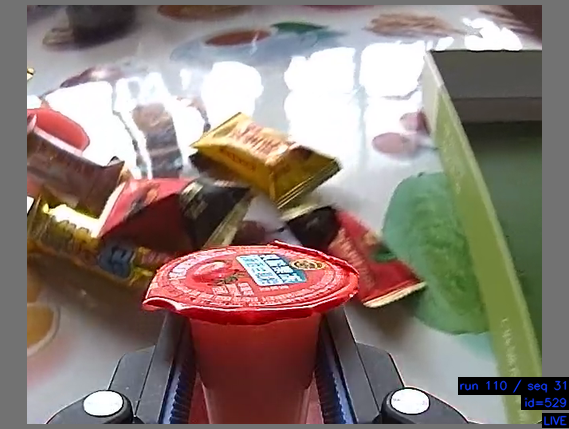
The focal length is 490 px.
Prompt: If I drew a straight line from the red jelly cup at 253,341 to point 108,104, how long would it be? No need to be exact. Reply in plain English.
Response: Straight-line distance, the red jelly cup at 253,341 to point 108,104: 263mm.

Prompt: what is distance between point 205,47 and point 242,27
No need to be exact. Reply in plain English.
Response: Measured point to point, point 205,47 and point 242,27 are 43mm apart.

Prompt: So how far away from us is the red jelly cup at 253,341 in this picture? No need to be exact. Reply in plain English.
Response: The range from the camera to the red jelly cup at 253,341 is 97mm.

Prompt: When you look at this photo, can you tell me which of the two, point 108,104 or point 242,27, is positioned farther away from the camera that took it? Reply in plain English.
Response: Of point 108,104 and point 242,27, the camera is farther from point 242,27.

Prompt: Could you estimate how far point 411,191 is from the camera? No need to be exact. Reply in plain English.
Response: Looking through the camera, point 411,191 is about 238mm away.

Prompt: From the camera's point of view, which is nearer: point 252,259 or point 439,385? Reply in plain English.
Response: Between point 439,385 and point 252,259, the nearer to the camera turns out to be point 252,259.

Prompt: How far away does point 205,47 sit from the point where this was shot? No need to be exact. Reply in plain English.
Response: The camera sees point 205,47 at a depth of 357mm.

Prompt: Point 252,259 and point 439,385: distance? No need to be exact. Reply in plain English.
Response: Going straight from point 252,259 to point 439,385 covers 102mm.

